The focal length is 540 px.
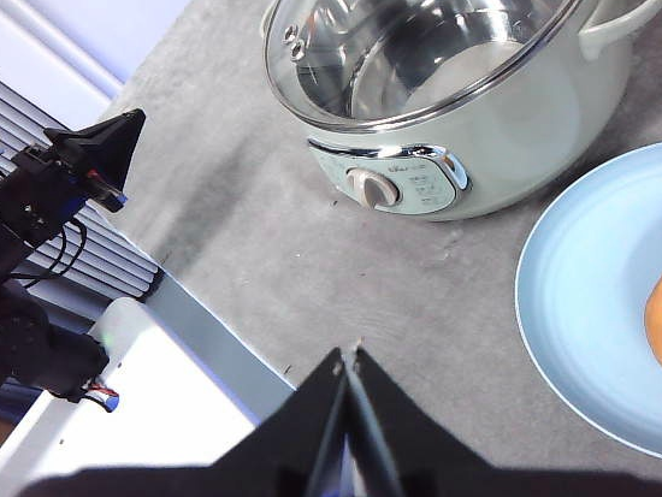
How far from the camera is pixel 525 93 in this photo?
310mm

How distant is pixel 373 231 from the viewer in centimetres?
46.8

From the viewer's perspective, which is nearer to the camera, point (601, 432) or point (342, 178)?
point (601, 432)

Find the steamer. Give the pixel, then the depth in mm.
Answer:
(482,149), 334 mm

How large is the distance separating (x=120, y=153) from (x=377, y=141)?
0.26 meters

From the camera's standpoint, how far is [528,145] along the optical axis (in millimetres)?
339

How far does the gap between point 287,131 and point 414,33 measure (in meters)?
0.17

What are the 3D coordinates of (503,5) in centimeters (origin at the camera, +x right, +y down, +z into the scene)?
(14.2, -20.0, 44.6)

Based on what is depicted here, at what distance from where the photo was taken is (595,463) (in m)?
0.31

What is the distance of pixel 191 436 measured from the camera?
46.9cm

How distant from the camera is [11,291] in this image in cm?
46.2

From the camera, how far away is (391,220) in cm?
46.3

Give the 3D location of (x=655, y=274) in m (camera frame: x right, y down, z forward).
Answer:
(0.203, 0.017, 0.335)

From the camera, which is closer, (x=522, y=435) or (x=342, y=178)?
(x=522, y=435)

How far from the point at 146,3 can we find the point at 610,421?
4.779 feet

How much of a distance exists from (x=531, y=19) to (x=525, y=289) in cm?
22.9

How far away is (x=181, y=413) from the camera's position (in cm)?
48.5

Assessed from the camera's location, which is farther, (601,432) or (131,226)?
(131,226)
